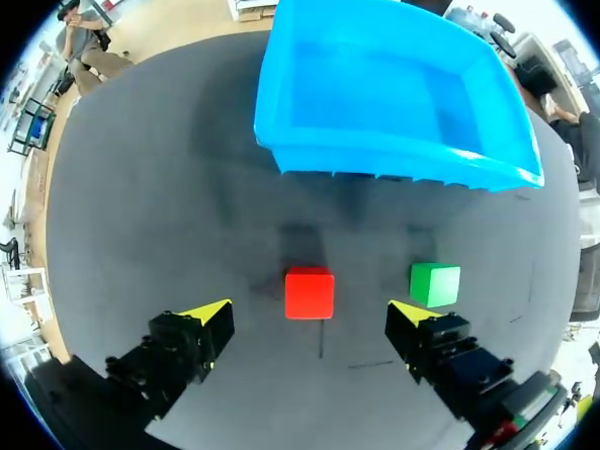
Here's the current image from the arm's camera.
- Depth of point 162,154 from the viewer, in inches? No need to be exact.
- 6 in
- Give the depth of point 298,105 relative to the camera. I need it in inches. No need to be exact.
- 6 in
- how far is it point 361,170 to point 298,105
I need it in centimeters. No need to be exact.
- 8 cm
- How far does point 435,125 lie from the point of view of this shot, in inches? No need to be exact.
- 6 in
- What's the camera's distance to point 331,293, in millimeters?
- 124 mm
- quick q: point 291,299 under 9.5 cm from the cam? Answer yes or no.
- no
